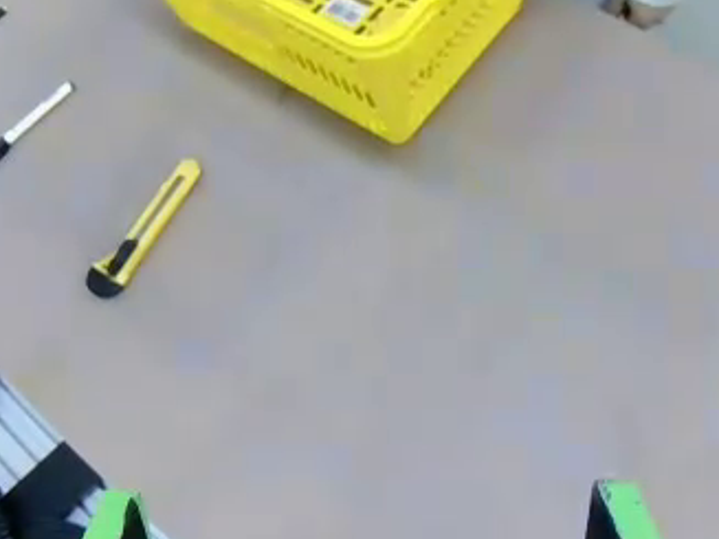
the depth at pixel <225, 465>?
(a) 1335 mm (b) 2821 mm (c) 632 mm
(c) 632 mm
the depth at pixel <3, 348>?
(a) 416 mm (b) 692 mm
(b) 692 mm
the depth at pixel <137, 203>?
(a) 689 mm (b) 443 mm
(a) 689 mm
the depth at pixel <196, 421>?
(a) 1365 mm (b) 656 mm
(b) 656 mm
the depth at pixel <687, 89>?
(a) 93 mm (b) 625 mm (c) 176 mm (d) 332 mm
(b) 625 mm
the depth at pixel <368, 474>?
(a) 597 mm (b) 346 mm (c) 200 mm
(a) 597 mm
